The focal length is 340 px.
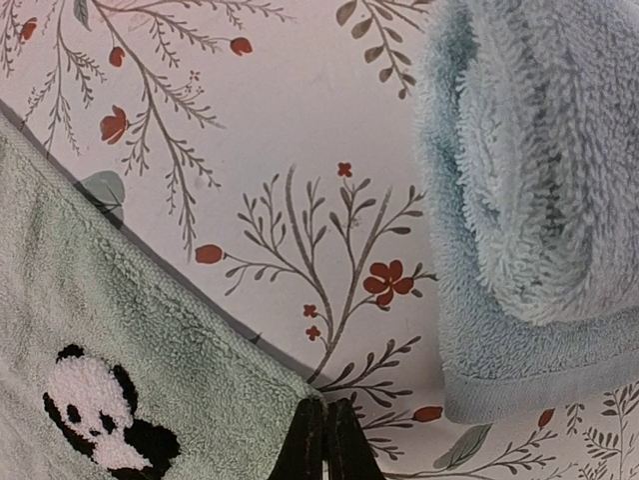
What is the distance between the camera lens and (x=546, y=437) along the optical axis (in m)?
0.097

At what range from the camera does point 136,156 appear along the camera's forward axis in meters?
0.091

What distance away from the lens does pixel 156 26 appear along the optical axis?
0.282 ft

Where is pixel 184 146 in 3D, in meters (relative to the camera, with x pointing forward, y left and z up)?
(0.090, 0.039, 0.026)

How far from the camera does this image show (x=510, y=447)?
0.319 feet

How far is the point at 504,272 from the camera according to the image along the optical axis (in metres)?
0.055

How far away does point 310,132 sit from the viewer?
8.8 cm

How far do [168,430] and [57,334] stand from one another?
55 millimetres

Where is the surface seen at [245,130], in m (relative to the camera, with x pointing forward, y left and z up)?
(0.089, 0.021, 0.029)

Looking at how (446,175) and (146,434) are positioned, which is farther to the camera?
(146,434)

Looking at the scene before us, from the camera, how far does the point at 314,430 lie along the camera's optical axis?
0.246ft

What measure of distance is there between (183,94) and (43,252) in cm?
7.7

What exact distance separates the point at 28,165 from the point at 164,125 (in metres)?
0.062

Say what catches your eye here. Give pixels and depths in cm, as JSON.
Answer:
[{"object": "green towel", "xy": [120, 330], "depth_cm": 9.5}, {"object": "rolled light blue towel", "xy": [539, 199], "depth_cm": 4.5}]

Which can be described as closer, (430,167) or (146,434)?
(430,167)

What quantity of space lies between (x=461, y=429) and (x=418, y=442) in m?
0.015

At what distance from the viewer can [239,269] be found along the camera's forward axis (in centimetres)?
9.3
